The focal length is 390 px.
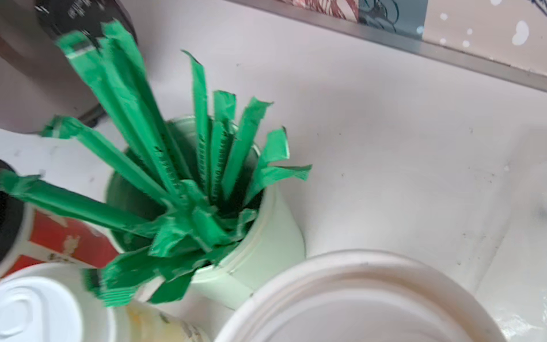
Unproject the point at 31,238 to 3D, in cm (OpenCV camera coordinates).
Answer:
(-14.7, 4.2, 28.2)

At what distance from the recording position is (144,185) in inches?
11.18

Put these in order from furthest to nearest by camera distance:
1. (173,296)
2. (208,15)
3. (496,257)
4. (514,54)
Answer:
(208,15)
(514,54)
(496,257)
(173,296)

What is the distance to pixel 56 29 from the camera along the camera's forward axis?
0.402 meters

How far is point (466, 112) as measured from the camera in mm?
414

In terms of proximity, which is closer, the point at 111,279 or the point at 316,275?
the point at 316,275

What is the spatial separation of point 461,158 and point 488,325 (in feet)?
1.138

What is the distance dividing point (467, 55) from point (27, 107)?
1.578 feet

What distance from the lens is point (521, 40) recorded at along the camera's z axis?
421 mm

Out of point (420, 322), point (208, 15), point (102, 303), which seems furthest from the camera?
point (208, 15)

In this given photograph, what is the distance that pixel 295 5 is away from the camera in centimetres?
56.2

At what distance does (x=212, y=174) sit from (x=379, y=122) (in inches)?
8.48

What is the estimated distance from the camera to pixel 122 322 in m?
0.227

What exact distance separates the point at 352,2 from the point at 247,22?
0.135 m

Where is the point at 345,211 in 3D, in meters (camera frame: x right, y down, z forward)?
(0.078, 0.040, 0.398)

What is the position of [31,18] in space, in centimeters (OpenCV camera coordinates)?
(-19.2, -11.4, 39.2)

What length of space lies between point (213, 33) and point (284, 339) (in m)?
0.492

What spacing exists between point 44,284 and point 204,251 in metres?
0.085

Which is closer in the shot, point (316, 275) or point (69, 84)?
point (316, 275)

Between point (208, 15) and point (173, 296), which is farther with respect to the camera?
point (208, 15)

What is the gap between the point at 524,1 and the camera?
0.390m

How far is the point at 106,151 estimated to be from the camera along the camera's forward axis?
0.273 m

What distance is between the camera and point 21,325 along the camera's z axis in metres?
0.224
